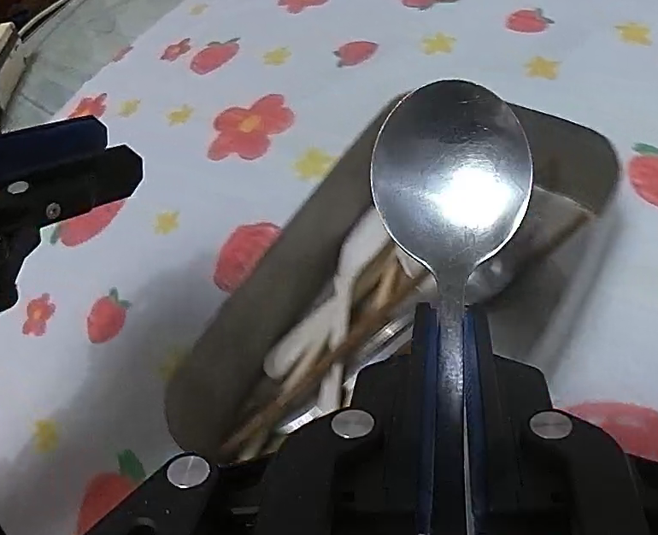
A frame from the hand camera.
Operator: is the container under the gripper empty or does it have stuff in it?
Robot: It has utensils in it
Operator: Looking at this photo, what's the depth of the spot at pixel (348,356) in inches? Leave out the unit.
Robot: 9.0
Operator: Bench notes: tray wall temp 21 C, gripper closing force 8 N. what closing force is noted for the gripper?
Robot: 8 N
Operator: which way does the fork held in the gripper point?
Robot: It's a spoon, not a fork; it points up in the image
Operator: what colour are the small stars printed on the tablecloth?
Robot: Yellow
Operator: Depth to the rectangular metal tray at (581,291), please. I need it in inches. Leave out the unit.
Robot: 8.9
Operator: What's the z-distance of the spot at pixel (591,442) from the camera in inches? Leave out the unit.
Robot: 2.8
